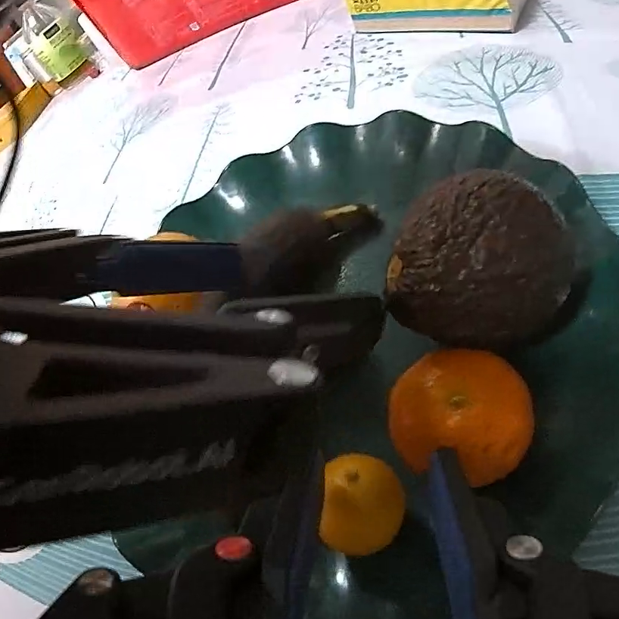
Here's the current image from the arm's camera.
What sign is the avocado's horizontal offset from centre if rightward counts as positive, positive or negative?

Positive

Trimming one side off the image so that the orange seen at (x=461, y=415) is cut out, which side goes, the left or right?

Right

